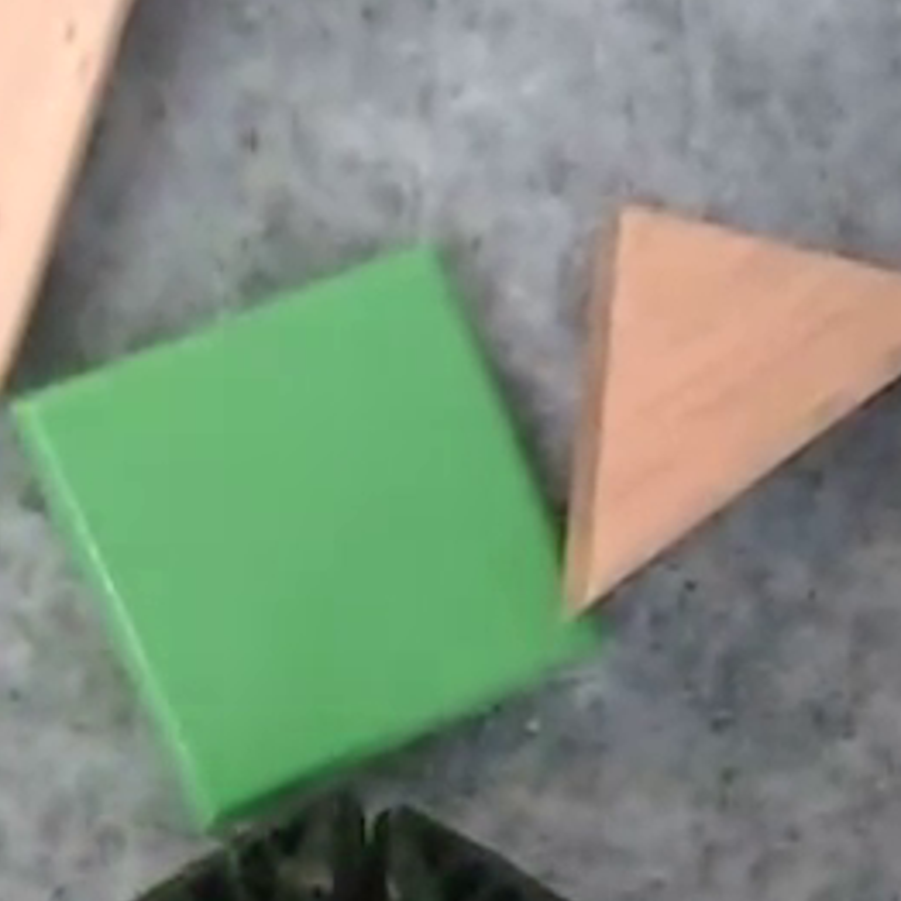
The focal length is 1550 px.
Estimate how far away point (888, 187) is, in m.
0.14
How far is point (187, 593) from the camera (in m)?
0.12
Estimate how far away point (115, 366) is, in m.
0.12
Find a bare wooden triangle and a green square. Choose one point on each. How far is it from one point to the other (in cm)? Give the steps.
Bare wooden triangle: at (720, 373), depth ~ 12.6 cm
Green square: at (300, 531), depth ~ 11.9 cm
Difference in the image plane ~ 3.6 cm
Depth difference = 12.6 - 11.9 = 0.7 cm
Distance = sqrt(difference in the image plane**2 + depth difference**2) = sqrt(3.6**2 + 0.7**2) = 3.7 cm
